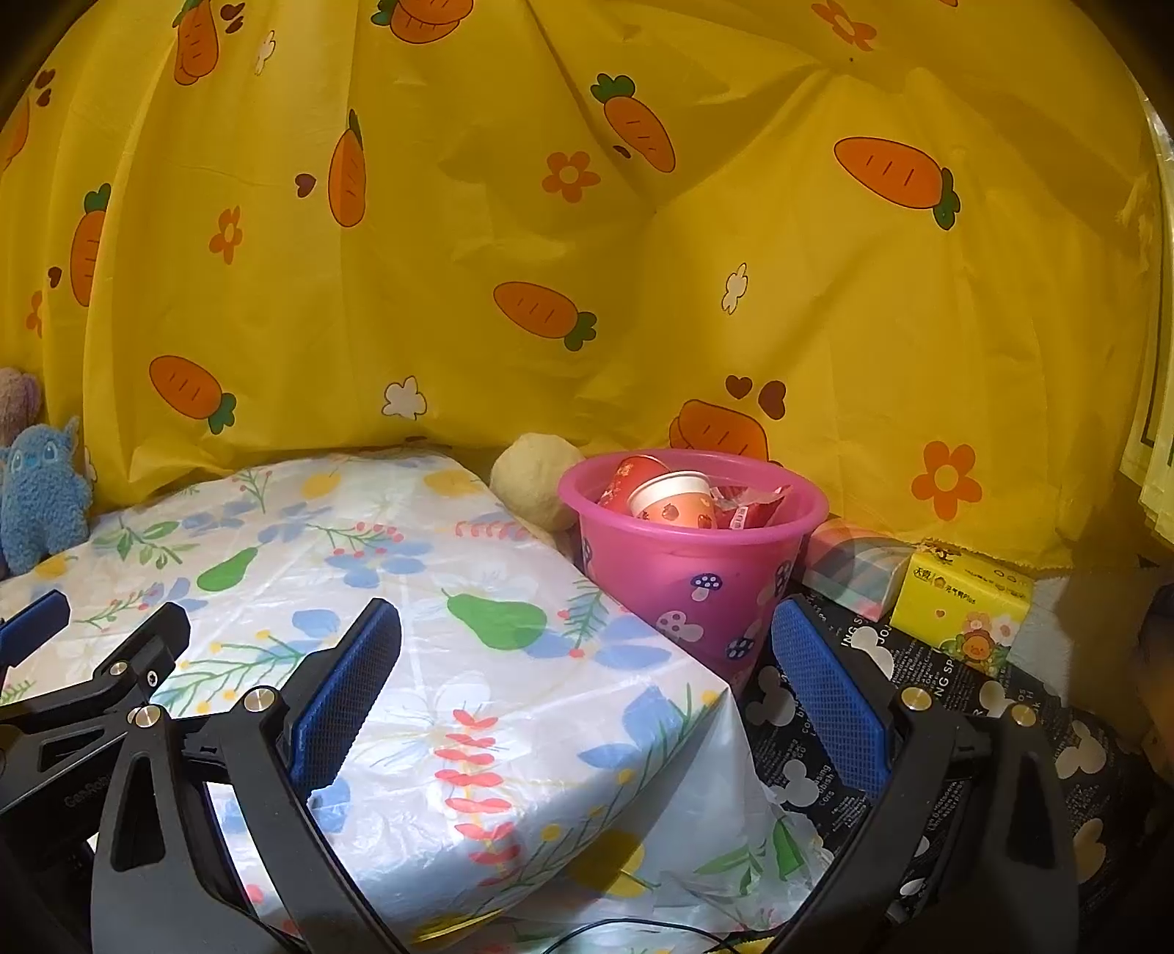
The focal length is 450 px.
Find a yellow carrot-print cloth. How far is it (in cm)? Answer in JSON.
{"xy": [858, 243], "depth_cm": 38.4}
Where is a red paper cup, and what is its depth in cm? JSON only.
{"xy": [637, 468], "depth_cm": 43.8}
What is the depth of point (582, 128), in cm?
50.5
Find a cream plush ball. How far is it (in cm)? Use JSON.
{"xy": [532, 465], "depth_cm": 60.0}
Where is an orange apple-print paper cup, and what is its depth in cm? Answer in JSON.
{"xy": [679, 498], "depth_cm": 34.5}
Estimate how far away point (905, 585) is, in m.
0.361
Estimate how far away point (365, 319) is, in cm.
49.3
